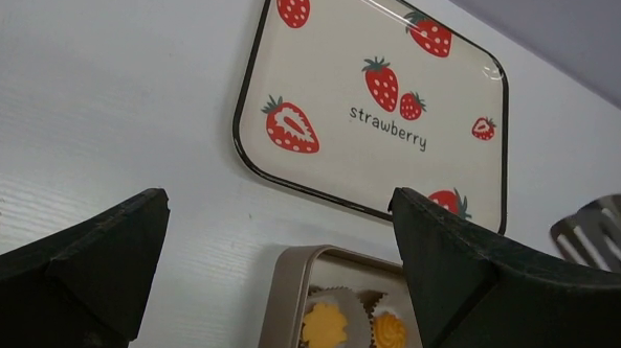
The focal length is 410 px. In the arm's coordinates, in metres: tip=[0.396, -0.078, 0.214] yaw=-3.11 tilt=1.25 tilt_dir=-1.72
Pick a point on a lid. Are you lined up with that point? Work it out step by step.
Lid: at (368, 100)
Going straight down, the gripper lands at: (168, 241)
Error right in the image: about 0.194 m
Error up in the image: about 0.156 m
Image right, in the arm's axes = (cos(yaw), sin(yaw)) = (cos(-3.11), sin(-3.11)) = (-1.000, -0.032)
Image up, in the arm's axes = (-sin(yaw), cos(yaw)) = (0.032, -1.000)
Move = error right * image right + error up * image up = 0.194 * (-1.000, -0.032) + 0.156 * (0.032, -1.000) = (-0.189, -0.162) m
Target = tip + move = (0.396, -0.078) + (-0.189, -0.162) = (0.207, -0.240) m
Length of the move = sqrt((-0.189)^2 + (-0.162)^2) = 0.249 m
Lined up (within 0.02 m)? 0.249 >= 0.02, so no
